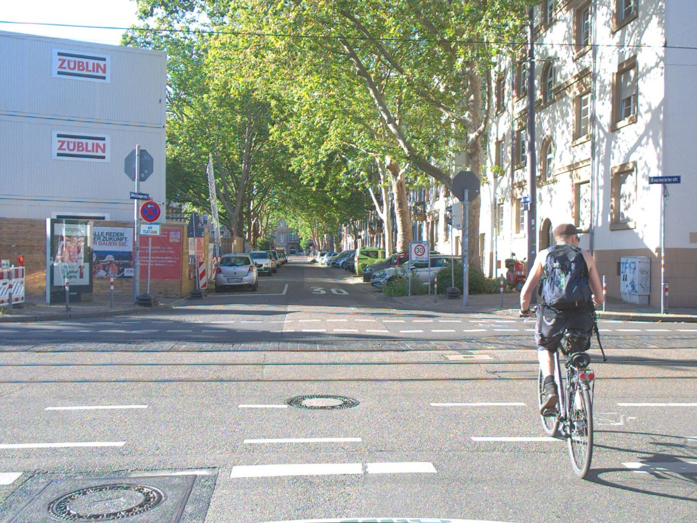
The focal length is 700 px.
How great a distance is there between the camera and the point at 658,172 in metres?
20.6

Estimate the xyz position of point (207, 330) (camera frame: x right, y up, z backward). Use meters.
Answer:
(-2.97, -1.39, -14.87)

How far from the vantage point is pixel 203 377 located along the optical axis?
8.92 metres

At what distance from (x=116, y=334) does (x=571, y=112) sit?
19870 millimetres

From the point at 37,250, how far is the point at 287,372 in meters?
17.7

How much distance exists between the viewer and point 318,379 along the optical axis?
901 centimetres

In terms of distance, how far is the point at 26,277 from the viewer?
64.6 feet

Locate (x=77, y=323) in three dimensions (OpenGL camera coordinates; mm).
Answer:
(-6266, -1365, -16395)

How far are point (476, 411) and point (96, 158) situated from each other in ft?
73.7

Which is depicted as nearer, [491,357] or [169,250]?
[491,357]

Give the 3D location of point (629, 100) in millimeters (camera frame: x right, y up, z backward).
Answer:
(9416, 5150, -23383)

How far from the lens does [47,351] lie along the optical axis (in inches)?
454

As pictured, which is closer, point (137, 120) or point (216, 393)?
point (216, 393)

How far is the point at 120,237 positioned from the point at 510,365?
1799 cm

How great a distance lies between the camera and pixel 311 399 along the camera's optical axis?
750 centimetres

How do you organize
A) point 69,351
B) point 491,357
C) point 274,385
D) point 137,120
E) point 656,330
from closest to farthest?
point 274,385 → point 491,357 → point 69,351 → point 656,330 → point 137,120

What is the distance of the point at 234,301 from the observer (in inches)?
910

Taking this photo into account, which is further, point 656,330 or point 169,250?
point 169,250

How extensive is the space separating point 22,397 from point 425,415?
440 cm

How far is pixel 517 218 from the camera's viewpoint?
3407 centimetres

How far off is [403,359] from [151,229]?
39.0ft

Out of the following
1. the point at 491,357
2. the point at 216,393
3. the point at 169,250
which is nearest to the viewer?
the point at 216,393

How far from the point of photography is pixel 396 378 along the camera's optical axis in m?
9.04
